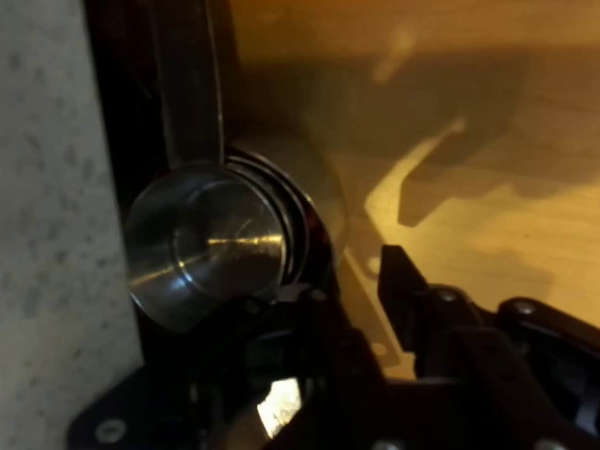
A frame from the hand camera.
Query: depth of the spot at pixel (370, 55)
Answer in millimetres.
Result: 172
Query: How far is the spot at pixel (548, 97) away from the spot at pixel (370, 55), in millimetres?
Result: 62
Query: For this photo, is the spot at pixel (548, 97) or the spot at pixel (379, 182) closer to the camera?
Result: spot at pixel (548, 97)
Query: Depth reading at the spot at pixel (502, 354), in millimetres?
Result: 99
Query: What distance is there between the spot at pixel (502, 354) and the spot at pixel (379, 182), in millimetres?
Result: 105
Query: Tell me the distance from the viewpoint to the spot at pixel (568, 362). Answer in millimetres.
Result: 111
